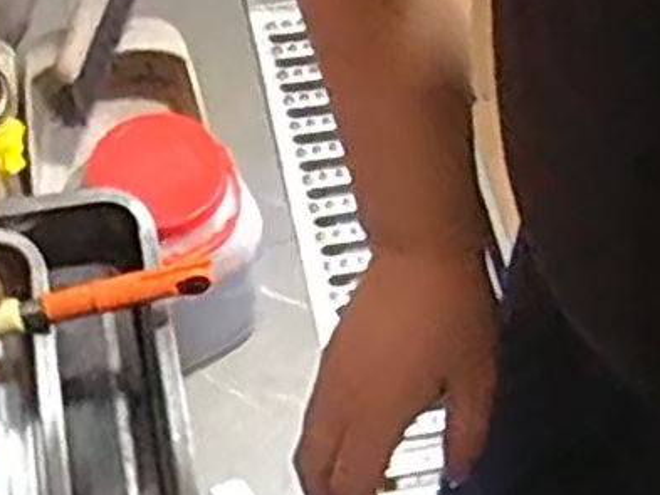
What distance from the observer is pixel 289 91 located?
1.683 meters

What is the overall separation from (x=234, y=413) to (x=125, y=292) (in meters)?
0.627

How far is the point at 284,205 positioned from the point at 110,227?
676mm

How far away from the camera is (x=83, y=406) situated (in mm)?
835

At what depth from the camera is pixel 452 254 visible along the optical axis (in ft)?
1.615

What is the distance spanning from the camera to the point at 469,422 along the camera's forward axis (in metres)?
0.497

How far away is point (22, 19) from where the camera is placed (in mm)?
1591

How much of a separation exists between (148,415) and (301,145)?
0.858 m

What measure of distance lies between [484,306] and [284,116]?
117.5cm

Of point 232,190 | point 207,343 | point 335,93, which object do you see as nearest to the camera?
point 335,93

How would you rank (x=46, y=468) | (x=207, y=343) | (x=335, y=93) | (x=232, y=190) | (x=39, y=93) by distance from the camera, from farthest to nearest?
(x=39, y=93) → (x=207, y=343) → (x=232, y=190) → (x=46, y=468) → (x=335, y=93)

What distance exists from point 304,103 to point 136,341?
2.896 ft

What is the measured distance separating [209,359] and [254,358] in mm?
58

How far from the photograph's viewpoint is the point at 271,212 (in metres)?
1.569

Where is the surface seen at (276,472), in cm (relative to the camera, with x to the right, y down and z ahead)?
(-6.4, 27.1, 134.9)

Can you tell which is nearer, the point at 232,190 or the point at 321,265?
the point at 232,190

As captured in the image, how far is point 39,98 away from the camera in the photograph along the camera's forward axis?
5.033 ft

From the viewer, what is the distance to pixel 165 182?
1173mm

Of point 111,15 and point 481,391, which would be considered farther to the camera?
point 111,15

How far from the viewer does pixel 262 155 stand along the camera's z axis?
1611mm

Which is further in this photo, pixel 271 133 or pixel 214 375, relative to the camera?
pixel 271 133

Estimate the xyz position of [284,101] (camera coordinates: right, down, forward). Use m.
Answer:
(-0.067, -0.215, 1.682)

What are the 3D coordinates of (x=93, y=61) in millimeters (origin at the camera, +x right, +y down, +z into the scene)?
(-305, -240, 1456)
